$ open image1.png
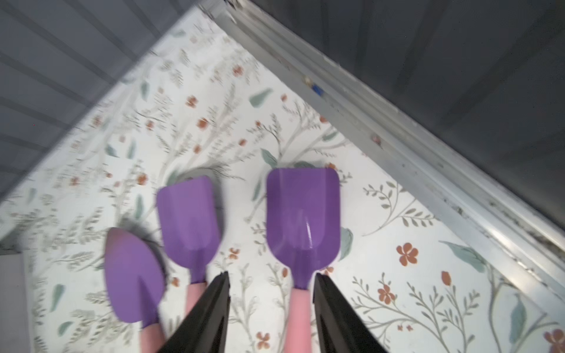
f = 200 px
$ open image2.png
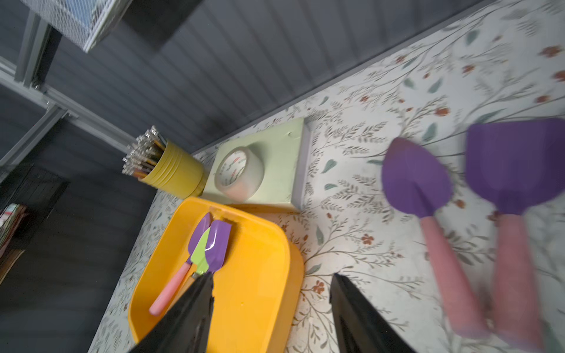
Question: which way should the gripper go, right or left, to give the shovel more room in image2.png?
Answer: left

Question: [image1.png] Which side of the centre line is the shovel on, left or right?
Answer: left

